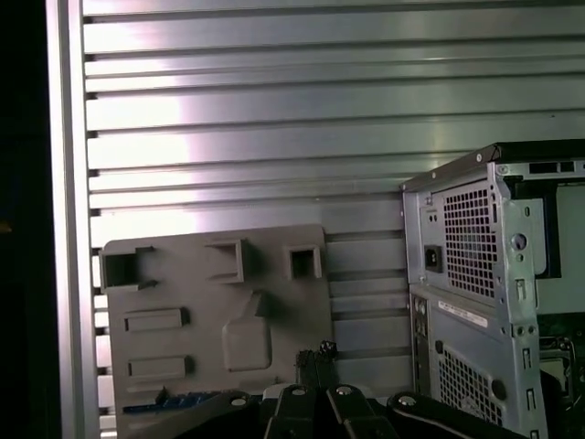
Report the depth value at the thin bluish strip at <169, 400>.
342 millimetres
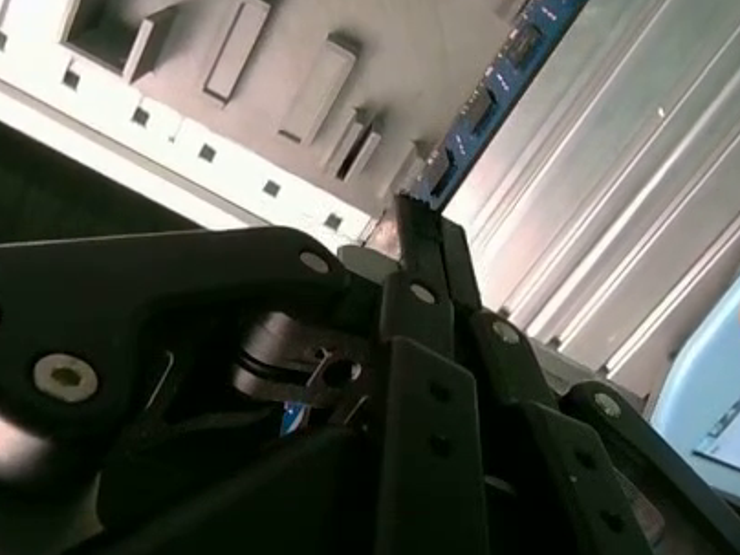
Report the depth value at the ram at <526, 41>.
173 millimetres
